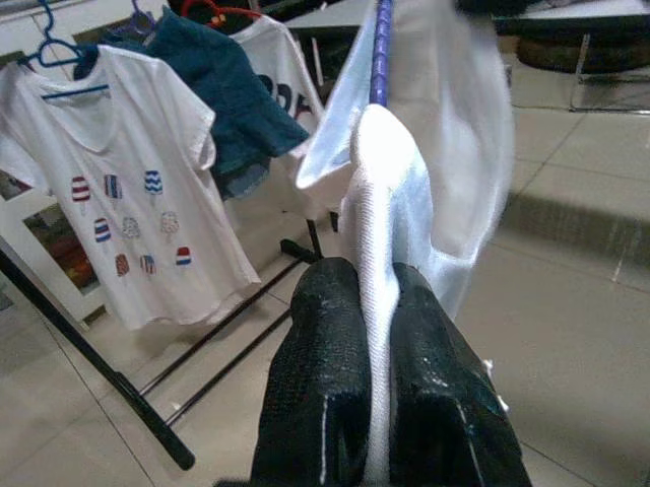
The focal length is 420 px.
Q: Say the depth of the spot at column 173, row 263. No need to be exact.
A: Its depth is about 93 cm.
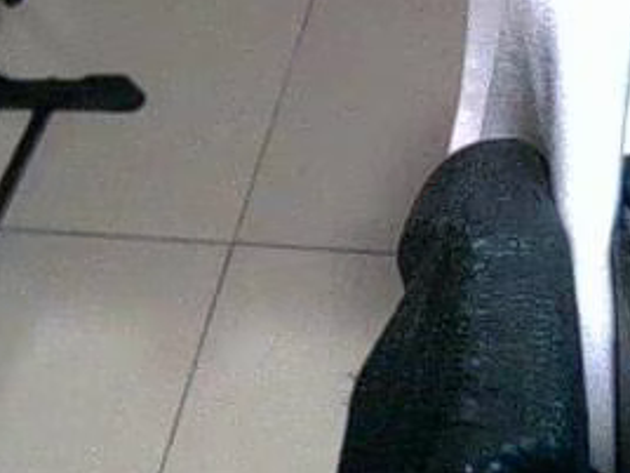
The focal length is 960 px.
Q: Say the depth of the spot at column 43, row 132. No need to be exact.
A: Its depth is about 127 cm.
